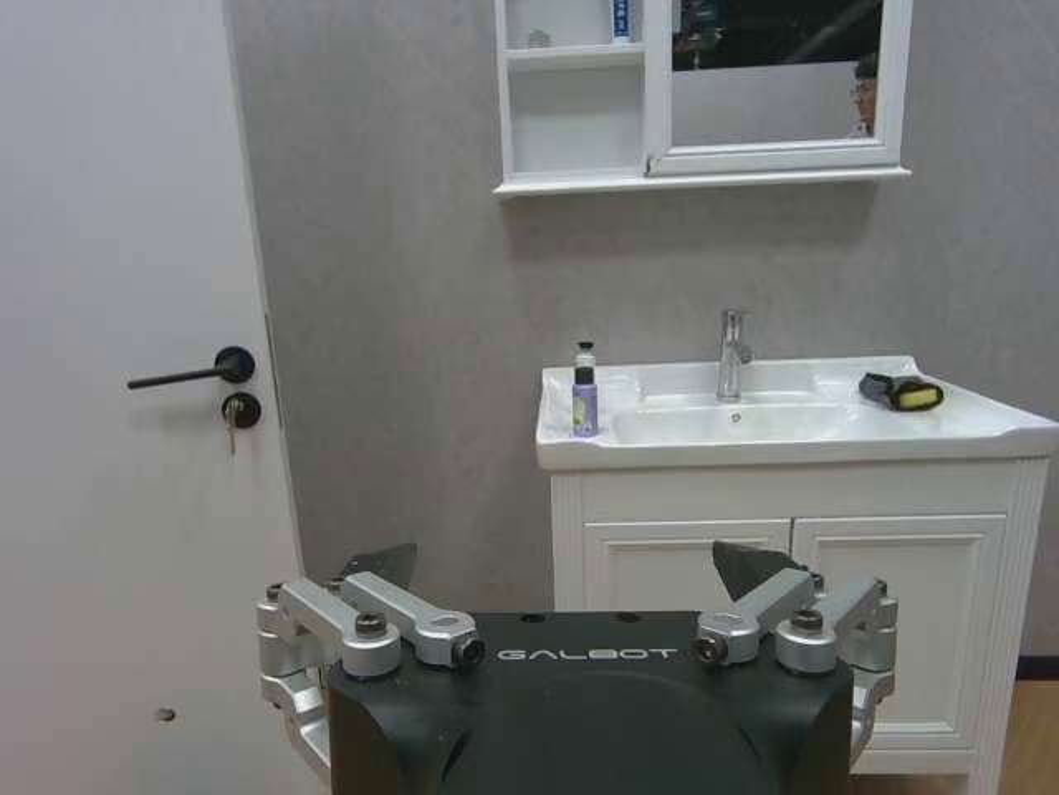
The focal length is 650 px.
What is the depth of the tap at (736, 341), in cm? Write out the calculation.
Actual span ~ 19.1 cm
Opposite edges: (733, 400), (739, 309)
Span in the image = sqrt((739 - 733)**2 + (400 - 309)**2) = 91 px
Distance = focal length * actual span / span in the image = 650 * 19.1 / 91 = 136.4 cm
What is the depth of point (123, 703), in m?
0.988
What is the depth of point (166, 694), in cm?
99.4
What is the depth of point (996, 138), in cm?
130.0
